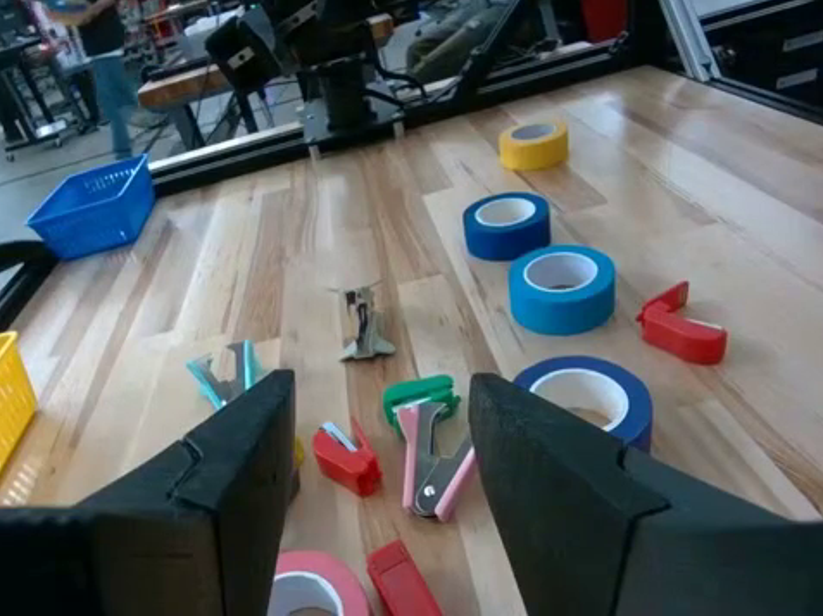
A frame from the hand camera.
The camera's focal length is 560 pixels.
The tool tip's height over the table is 14.7 cm.
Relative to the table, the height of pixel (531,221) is 2.5 cm.
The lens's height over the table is 22.6 cm.
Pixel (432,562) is 0.0 cm above the table.
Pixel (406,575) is 2.2 cm above the table.
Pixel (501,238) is 1.9 cm above the table.
